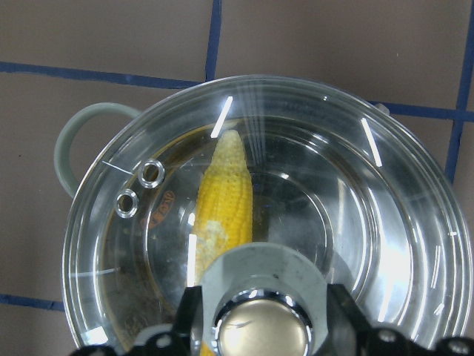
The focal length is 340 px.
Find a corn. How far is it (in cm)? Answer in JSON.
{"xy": [223, 222], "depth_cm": 24.5}
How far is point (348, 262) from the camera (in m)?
0.288
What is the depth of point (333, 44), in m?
0.327
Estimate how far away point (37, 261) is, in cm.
35.4
